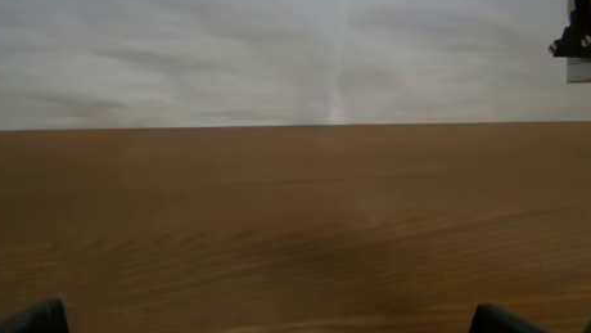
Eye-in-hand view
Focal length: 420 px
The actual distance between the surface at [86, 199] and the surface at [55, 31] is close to 24.1 cm.
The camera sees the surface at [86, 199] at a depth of 43.4 cm.
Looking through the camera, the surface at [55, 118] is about 57.0 cm away.
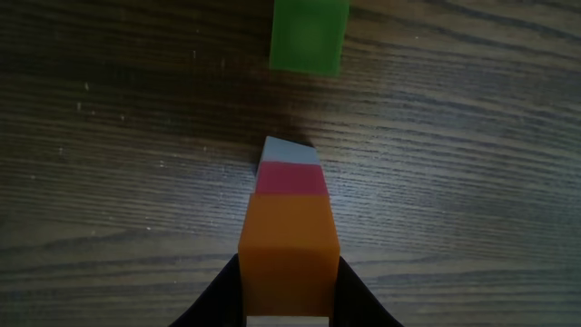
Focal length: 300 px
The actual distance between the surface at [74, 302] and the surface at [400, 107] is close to 22.8 cm.
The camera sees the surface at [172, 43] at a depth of 12.9 cm.
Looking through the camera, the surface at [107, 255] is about 17.4 cm away.
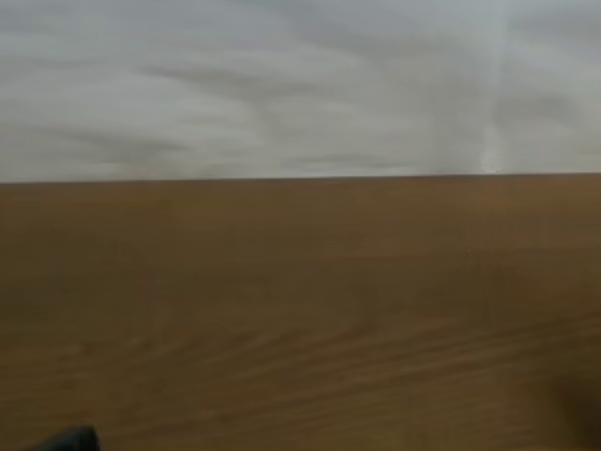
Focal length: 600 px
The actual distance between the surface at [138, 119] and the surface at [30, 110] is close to 9.4 cm.
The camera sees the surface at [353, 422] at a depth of 33.9 cm.
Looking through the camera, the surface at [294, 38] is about 58.4 cm away.
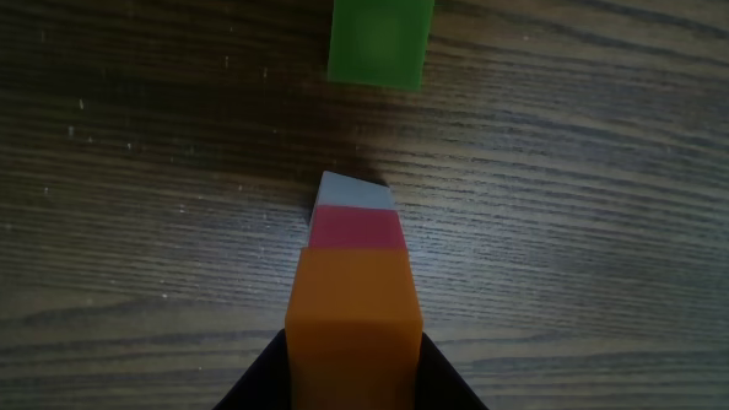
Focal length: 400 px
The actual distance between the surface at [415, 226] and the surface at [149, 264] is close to 10.8 cm.
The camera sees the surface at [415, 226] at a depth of 15.6 cm.
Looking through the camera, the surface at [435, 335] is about 17.7 cm away.
